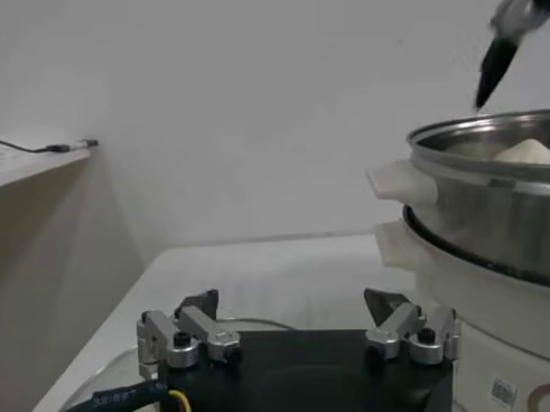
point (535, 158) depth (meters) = 0.359
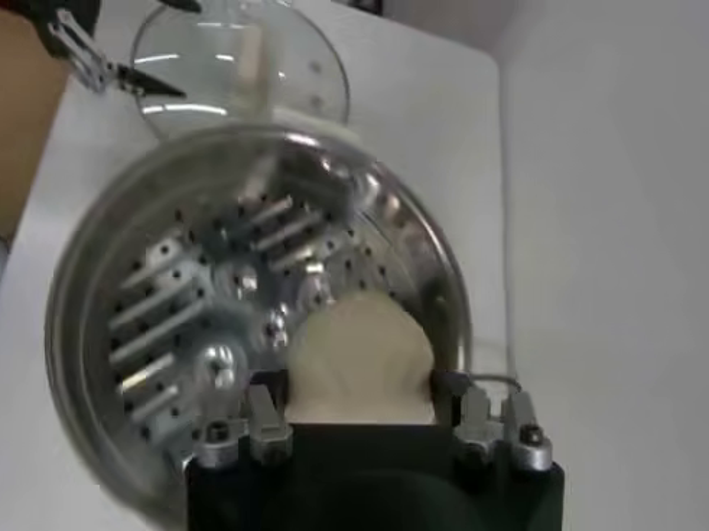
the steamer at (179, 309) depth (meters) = 0.378
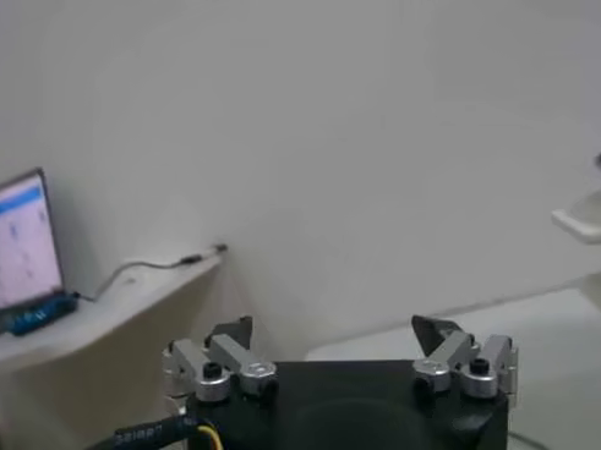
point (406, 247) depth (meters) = 0.662
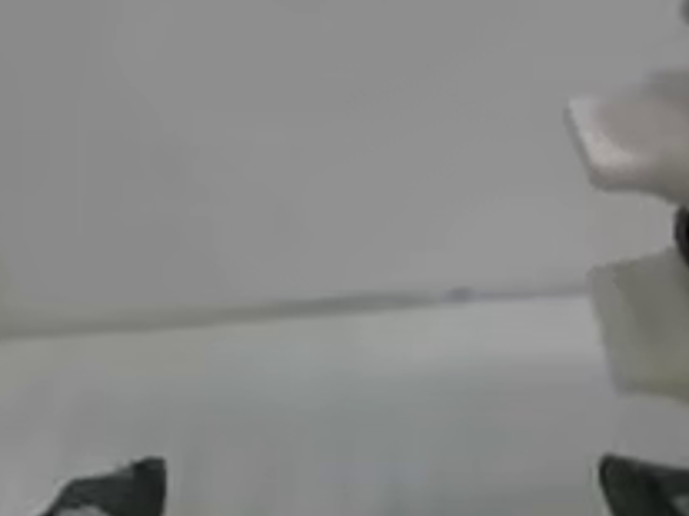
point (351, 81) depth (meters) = 0.672
